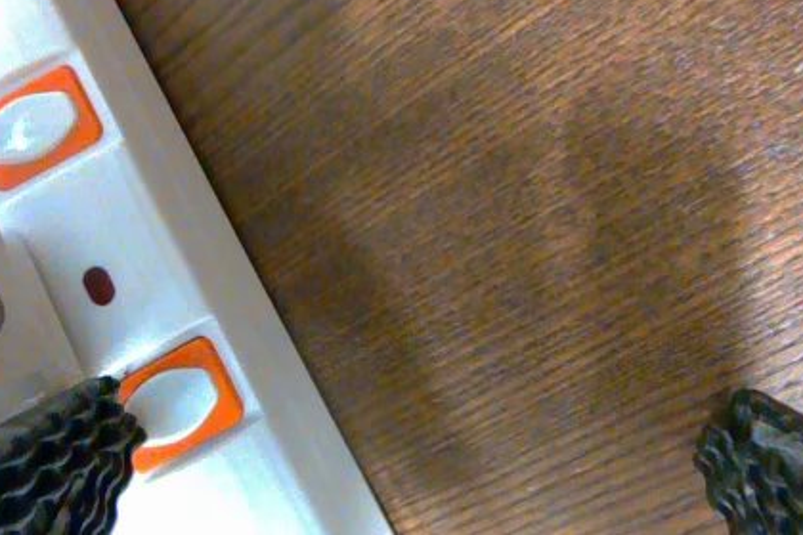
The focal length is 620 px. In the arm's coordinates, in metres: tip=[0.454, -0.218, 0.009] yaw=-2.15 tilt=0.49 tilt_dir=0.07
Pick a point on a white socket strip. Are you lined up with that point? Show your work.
White socket strip: pixel (115, 211)
Going straight down, the gripper lands at: (456, 378)
Offset right in the image ≈ -0.054 m
Offset up in the image ≈ 0.029 m
Image right, in the arm's axes = (cos(yaw), sin(yaw)) = (cos(-2.15), sin(-2.15)) = (-0.547, -0.837)
Image up, in the arm's axes = (-sin(yaw), cos(yaw)) = (0.837, -0.547)
Move = offset right × image right + offset up × image up = -0.054 × (-0.547, -0.837) + 0.029 × (0.837, -0.547) = (0.054, 0.029) m
Target = tip + move = (0.454, -0.218) + (0.054, 0.029) = (0.508, -0.189) m
Distance to move = √(0.054² + 0.029²) = 0.061 m
Lined up (within 0.02 m)? 0.061 ≥ 0.02, so no
